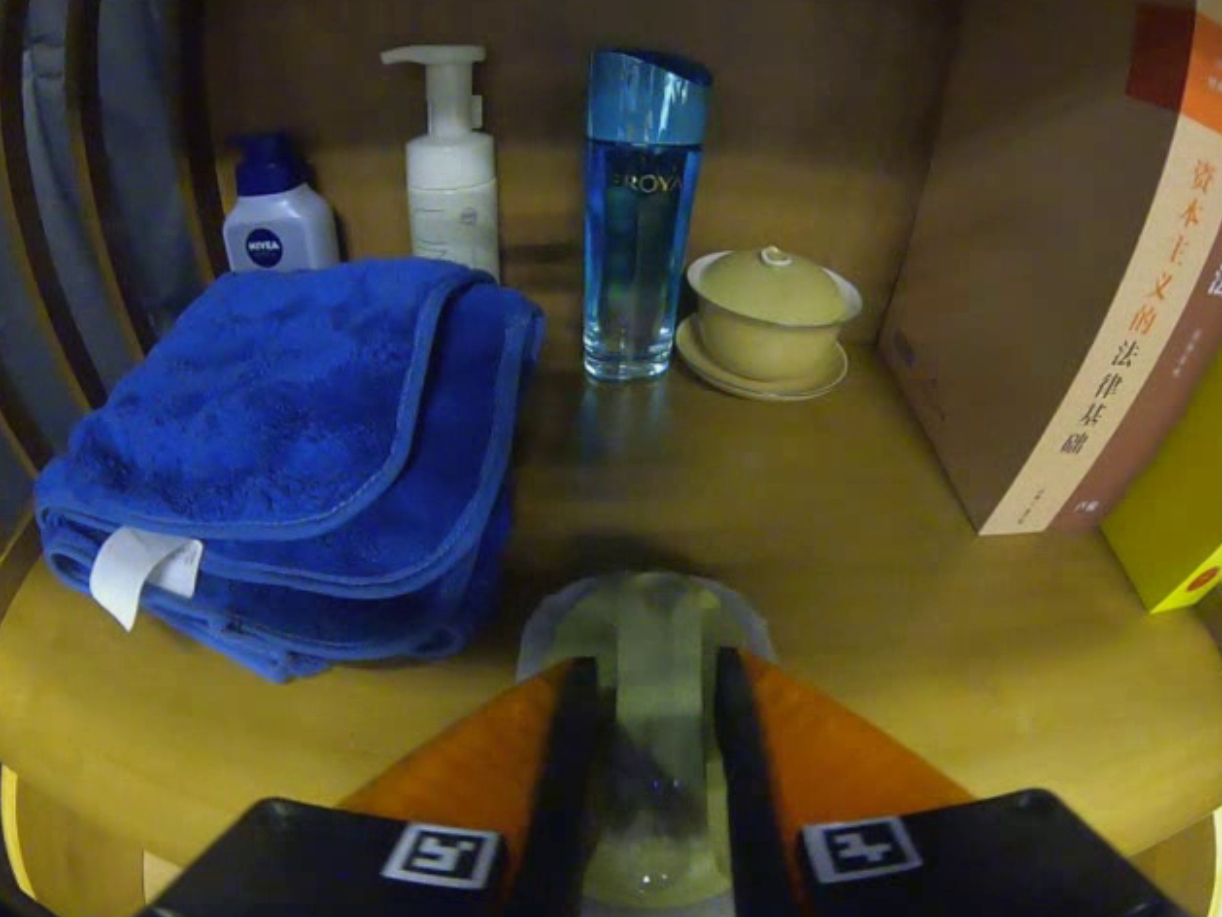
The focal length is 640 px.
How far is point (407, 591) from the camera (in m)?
0.175
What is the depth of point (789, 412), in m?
0.342
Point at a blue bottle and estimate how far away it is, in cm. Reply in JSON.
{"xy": [649, 86], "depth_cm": 24.8}
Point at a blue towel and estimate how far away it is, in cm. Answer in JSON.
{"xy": [304, 436], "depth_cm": 18.6}
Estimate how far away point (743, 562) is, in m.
0.252
